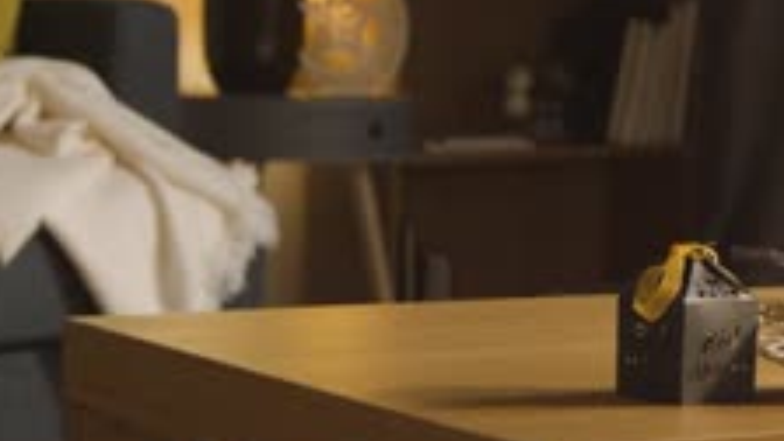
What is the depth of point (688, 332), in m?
1.414
